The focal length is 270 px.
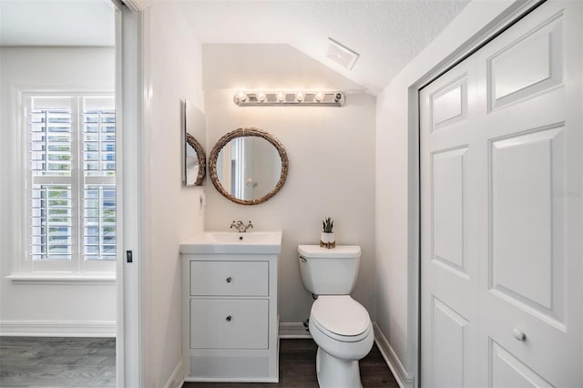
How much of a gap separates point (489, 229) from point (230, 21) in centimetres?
193

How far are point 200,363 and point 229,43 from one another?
2322 millimetres

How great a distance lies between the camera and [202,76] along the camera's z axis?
2191mm

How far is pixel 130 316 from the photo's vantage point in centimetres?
125

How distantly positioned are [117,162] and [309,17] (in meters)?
1.37

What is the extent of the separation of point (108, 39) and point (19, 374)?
7.91 ft

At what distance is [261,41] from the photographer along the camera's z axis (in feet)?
7.00

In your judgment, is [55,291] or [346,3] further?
[55,291]

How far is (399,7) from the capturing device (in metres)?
1.32

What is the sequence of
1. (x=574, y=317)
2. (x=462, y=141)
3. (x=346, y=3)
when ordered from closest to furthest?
(x=574, y=317) < (x=462, y=141) < (x=346, y=3)

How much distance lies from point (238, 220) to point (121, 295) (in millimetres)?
1110

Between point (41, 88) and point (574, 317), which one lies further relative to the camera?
point (41, 88)

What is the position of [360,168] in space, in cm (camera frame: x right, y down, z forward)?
(58, -22, 227)

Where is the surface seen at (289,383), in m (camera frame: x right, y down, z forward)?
(-0.01, 1.19, 1.69)

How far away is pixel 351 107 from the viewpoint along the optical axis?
7.40ft

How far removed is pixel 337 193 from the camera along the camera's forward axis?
228 centimetres

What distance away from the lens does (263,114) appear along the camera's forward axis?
88.5 inches

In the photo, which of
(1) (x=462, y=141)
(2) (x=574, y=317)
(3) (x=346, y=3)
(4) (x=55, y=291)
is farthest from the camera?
(4) (x=55, y=291)

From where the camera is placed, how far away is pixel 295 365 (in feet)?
6.11

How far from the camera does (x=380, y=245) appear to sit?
216 cm

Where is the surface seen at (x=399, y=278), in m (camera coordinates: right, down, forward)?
(0.70, 0.55, 1.75)

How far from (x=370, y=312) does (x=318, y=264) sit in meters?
0.72
